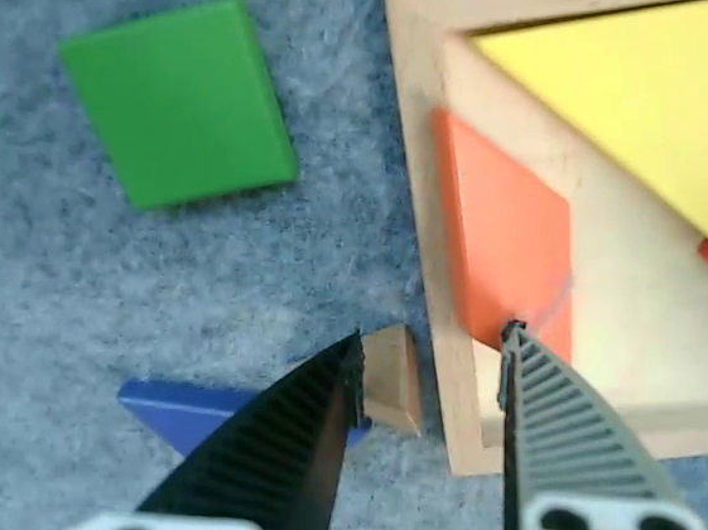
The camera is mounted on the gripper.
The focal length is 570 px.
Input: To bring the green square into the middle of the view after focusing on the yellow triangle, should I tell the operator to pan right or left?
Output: Left
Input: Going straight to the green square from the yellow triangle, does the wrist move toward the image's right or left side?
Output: Left
